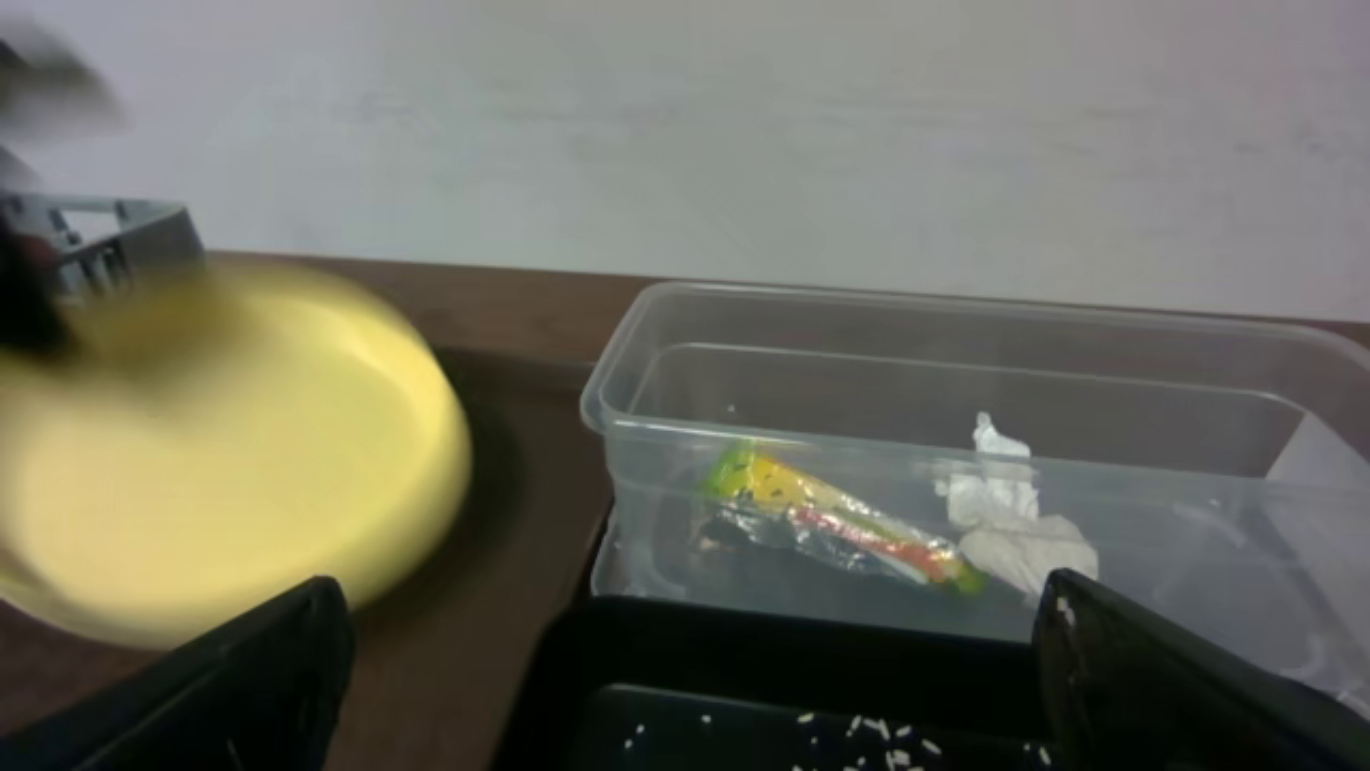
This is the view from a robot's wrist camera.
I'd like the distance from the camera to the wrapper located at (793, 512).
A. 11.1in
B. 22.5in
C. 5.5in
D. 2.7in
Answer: A
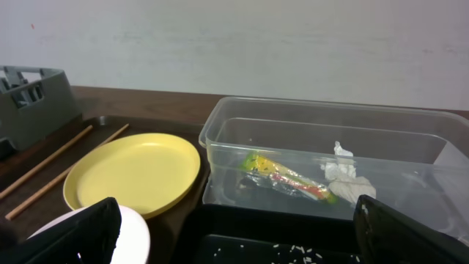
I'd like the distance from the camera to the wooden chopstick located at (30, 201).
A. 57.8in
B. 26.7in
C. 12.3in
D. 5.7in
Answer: C
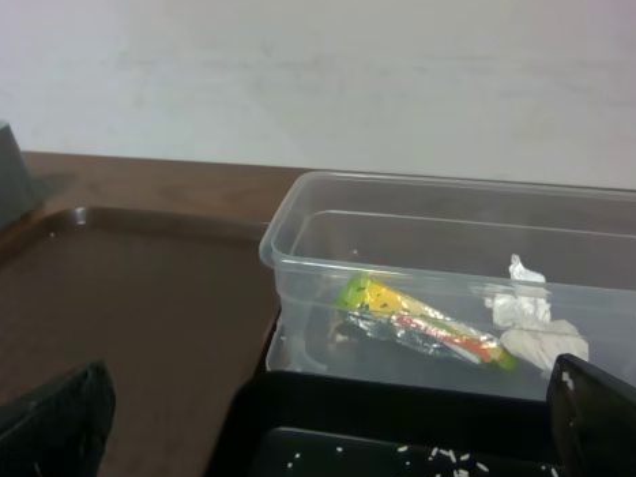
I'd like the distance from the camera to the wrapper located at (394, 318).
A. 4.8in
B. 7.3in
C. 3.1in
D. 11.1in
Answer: D
